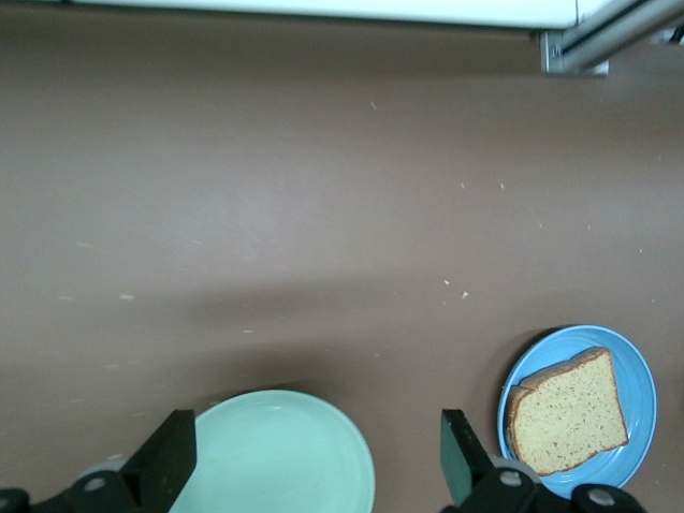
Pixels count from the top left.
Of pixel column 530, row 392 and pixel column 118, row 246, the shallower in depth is pixel column 118, row 246.
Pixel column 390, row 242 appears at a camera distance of 16.3 inches.
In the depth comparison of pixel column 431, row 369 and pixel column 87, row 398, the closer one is pixel column 87, row 398.
